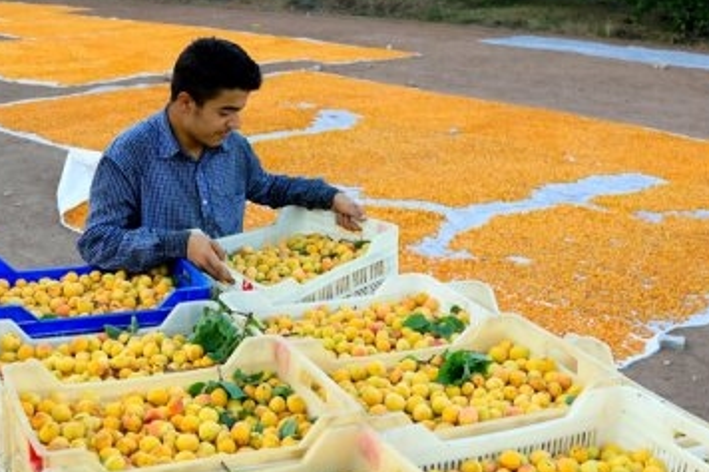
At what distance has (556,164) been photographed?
34.4 ft

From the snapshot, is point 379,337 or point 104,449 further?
point 379,337

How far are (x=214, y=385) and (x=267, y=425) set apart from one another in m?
0.25

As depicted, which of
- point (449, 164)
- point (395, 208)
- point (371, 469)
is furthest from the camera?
point (449, 164)

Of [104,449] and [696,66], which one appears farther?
[696,66]

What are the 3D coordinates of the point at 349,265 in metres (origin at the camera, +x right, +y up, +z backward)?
(-0.03, -0.12, -4.22)

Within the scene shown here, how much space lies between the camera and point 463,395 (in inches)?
125

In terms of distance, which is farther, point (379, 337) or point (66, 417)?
point (379, 337)

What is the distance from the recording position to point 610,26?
990 inches

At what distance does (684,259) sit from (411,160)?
3370 millimetres

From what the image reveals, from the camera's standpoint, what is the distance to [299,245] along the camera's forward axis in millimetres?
4526

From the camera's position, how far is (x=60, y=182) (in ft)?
30.1

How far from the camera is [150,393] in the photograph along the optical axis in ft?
9.83

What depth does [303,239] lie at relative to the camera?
15.1ft

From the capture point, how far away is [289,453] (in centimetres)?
267

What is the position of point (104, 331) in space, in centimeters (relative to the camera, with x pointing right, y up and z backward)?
(-87, -33, -344)

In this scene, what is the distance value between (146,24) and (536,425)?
69.7 feet

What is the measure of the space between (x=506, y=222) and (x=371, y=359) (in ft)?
17.6

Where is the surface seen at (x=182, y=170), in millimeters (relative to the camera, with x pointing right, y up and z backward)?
(-718, 273, -4141)

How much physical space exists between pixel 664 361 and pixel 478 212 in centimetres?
282

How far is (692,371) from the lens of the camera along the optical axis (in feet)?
20.0

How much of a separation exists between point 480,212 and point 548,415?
5.83 m

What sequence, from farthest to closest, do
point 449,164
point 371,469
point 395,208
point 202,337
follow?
point 449,164
point 395,208
point 202,337
point 371,469
